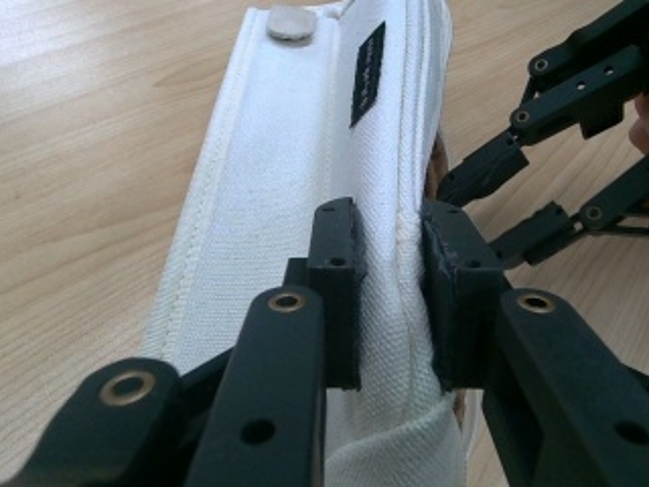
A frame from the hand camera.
Determine whether pixel x=372, y=114 is located at a distance greater than 8 centimetres from the camera.
Options: No | Yes
Yes

Pixel x=234, y=228 — depth?
Options: 37.6 centimetres | 76.2 centimetres | 18.6 centimetres
18.6 centimetres

From this vantage point, how far off is pixel x=597, y=39?
Options: 15.8 centimetres | 7.2 centimetres | 3.3 centimetres | 34.6 centimetres
15.8 centimetres

Distance from camera to pixel x=124, y=49: does it exceed 48 centimetres?
Options: No | Yes
No

Could you estimate how far pixel x=402, y=220 is from the camera?
Options: 10.4 centimetres | 31.2 centimetres | 18.0 centimetres | 54.0 centimetres
10.4 centimetres

Pick the nearer of pixel x=623, y=433 and pixel x=197, y=345.
Options: pixel x=197, y=345 | pixel x=623, y=433
pixel x=623, y=433

Roughly how far is pixel x=372, y=114 from pixel x=402, y=220 in the actual scene?
Options: 9.2 centimetres | 4.3 centimetres | 42.2 centimetres | 19.7 centimetres
4.3 centimetres

